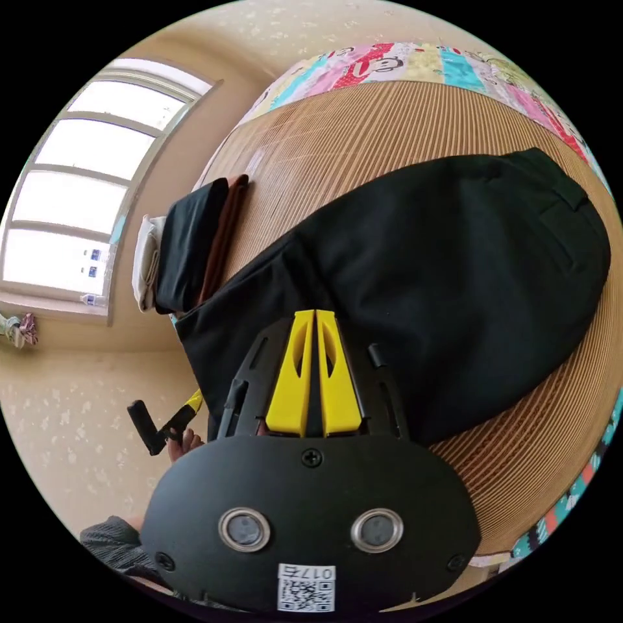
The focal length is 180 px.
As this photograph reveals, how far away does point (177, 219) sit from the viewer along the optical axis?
376mm

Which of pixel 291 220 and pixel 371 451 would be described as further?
pixel 291 220

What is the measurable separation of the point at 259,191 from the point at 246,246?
0.140 m

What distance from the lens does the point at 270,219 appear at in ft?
0.988

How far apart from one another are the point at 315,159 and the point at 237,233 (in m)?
0.222

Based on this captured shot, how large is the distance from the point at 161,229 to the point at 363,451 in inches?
27.16

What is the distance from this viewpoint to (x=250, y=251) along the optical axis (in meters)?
0.313

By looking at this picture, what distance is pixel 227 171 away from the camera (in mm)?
459

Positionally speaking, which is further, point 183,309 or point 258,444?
point 183,309

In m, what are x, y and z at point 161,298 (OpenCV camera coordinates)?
(-0.412, -0.054, 0.397)

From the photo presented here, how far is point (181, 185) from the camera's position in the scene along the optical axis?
83.4cm

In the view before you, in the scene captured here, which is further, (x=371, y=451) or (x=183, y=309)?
(x=183, y=309)

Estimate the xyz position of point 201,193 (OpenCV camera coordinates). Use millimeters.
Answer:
(-269, -309, 335)

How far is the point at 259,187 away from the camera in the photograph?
337 millimetres

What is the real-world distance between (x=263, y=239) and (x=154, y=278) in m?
0.424

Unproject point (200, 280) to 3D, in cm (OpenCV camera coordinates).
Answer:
(-24.1, -8.4, 34.7)

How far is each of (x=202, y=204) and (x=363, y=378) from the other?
47.3cm

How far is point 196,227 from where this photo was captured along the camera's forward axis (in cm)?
32.8

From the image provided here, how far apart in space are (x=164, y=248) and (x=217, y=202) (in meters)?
0.226

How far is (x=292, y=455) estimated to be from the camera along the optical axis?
4.4cm

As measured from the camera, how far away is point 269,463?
1.65 inches
